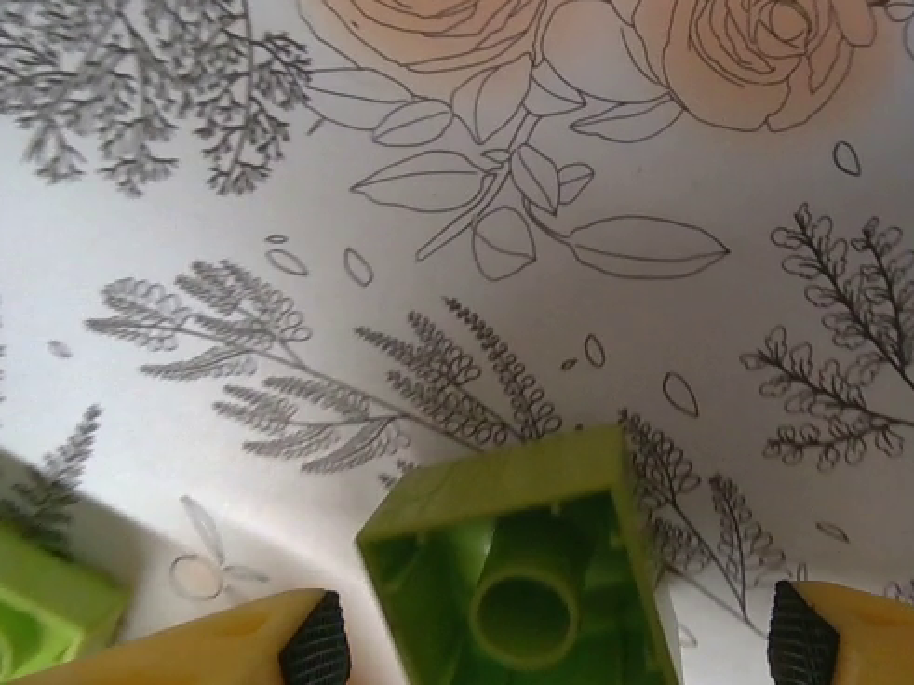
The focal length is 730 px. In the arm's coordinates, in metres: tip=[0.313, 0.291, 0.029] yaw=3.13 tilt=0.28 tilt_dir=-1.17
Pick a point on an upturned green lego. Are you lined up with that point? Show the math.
Upturned green lego: at (525, 613)
Going straight down, the gripper lands at: (558, 618)
Offset right in the image ≈ -0.003 m
Offset up in the image ≈ 0.003 m
Image right, in the arm's axes = (cos(yaw), sin(yaw)) = (cos(3.13), sin(3.13)) = (-1.000, 0.012)
Image up, in the arm's axes = (-sin(yaw), cos(yaw)) = (-0.012, -1.000)
Move = offset right × image right + offset up × image up = -0.003 × (-1.000, 0.012) + 0.003 × (-0.012, -1.000) = (0.003, -0.003) m
Goal = tip + move = (0.313, 0.291) + (0.003, -0.003) = (0.316, 0.288) m
Length of the move = √(0.003² + (-0.003)²) = 0.004 m
Lined up (within 0.02 m)? 0.004 < 0.02, so yes
